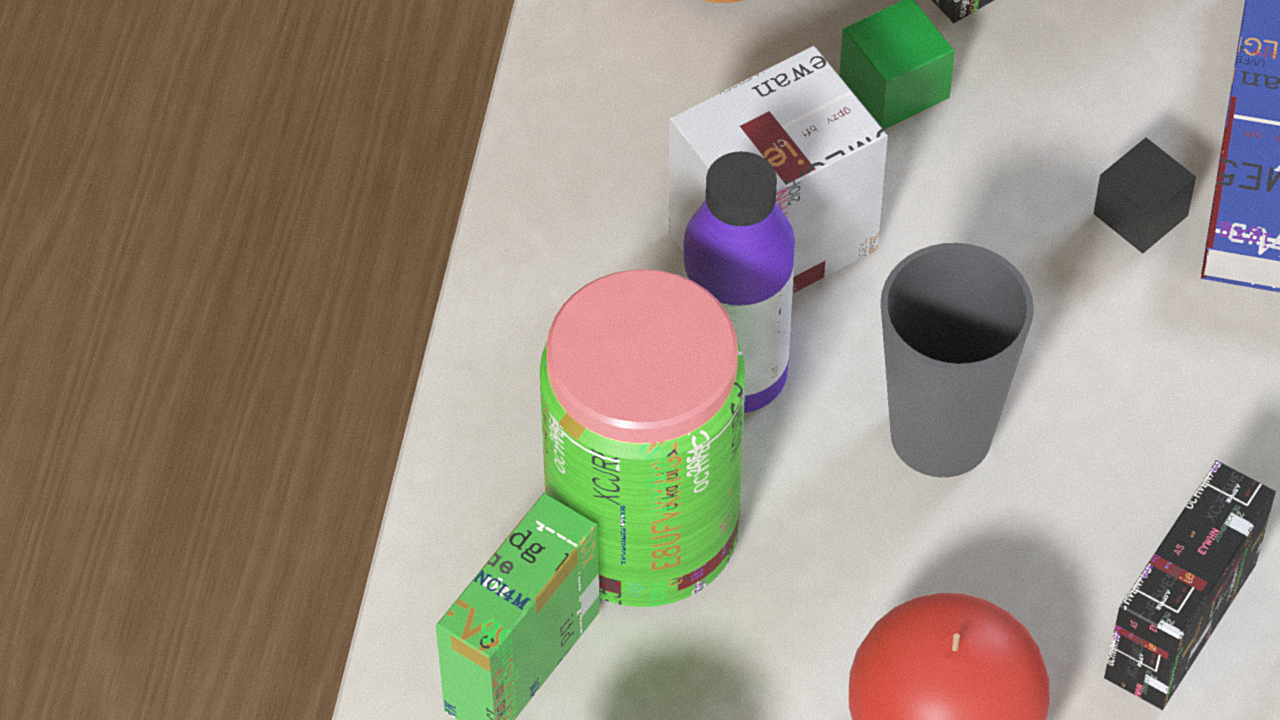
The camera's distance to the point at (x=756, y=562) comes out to 1.63 meters.
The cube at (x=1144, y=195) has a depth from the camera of 1.70 meters.
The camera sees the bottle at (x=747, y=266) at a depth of 1.58 meters.
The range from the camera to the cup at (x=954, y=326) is 1.64 meters.
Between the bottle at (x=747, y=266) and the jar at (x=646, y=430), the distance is 0.12 meters.
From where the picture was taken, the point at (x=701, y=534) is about 1.58 meters away.
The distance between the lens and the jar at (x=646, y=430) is 1.50 meters.
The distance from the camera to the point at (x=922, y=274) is 1.61 meters.
